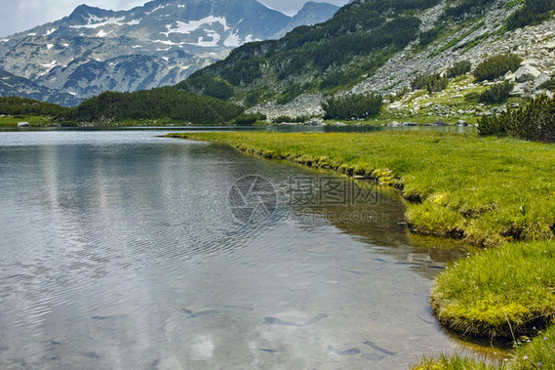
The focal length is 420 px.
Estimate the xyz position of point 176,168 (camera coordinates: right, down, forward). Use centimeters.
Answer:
(-1139, -181, 4822)

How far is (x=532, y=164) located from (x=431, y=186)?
749 centimetres

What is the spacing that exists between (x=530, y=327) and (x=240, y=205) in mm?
20335

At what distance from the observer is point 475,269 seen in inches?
446

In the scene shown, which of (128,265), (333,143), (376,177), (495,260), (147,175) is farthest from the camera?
(333,143)

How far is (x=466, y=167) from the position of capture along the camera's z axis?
27.0m

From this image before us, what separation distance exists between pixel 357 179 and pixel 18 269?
26.1 metres

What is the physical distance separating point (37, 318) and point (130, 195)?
800 inches

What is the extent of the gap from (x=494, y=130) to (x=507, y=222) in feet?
139

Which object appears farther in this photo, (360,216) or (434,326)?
(360,216)

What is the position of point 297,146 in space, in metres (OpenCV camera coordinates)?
(2.90, -5.30, 58.94)

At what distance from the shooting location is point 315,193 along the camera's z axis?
3008 centimetres

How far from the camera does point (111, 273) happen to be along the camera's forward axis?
51.2ft

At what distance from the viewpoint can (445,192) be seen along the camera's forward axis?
22.0 meters

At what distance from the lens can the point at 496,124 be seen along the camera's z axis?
52551 millimetres

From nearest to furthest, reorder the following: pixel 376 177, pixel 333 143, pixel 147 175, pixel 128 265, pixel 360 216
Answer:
pixel 128 265 < pixel 360 216 < pixel 376 177 < pixel 147 175 < pixel 333 143

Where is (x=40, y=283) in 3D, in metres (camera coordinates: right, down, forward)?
(-8.19, 3.45, 14.88)

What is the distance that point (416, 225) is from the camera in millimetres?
19241

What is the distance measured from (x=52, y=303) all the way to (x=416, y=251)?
42.5ft

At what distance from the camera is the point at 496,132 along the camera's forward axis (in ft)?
171

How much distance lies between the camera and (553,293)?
9580mm

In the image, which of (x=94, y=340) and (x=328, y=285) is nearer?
(x=94, y=340)

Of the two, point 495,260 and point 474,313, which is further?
point 495,260
